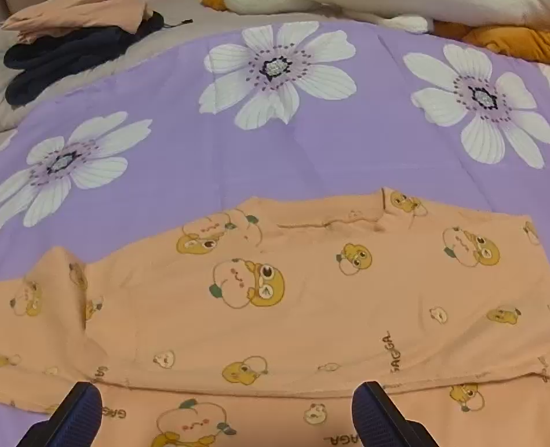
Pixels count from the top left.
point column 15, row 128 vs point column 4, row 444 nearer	Point column 4, row 444.
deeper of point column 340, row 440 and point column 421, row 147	Point column 421, row 147.
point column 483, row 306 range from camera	0.218 m.
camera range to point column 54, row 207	0.350 m.
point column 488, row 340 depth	0.196 m.
